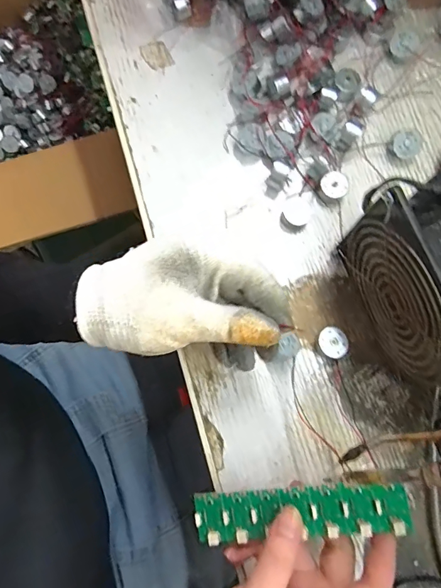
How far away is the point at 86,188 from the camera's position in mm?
567

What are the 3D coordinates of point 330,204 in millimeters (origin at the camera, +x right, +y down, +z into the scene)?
(95, -77, 349)

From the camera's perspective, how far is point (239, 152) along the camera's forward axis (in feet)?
1.166

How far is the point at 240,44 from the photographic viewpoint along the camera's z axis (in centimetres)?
35.5

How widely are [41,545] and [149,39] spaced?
445 mm

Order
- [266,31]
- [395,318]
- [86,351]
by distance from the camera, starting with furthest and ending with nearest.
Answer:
[86,351] > [266,31] > [395,318]

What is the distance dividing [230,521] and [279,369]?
0.115 m

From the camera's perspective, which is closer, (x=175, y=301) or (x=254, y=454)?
(x=175, y=301)

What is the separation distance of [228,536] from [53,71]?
23.91 inches

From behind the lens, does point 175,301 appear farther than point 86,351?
No

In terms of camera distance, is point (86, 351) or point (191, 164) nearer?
point (191, 164)

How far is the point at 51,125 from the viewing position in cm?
58.8

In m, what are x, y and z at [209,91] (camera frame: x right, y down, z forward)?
(-0.010, -0.182, 0.362)

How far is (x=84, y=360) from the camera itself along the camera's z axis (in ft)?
1.439

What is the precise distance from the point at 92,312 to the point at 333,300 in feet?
0.641

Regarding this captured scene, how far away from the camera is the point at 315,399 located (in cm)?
32.2

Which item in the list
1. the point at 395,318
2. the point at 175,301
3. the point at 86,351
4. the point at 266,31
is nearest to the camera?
the point at 175,301

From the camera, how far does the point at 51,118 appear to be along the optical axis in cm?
58.6

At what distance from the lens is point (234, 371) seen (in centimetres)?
32.3

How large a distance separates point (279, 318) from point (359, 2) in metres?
0.294

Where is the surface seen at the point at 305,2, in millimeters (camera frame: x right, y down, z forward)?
(71, -243, 336)

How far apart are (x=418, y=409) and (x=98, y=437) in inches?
11.99

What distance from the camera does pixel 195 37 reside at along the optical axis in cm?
36.7
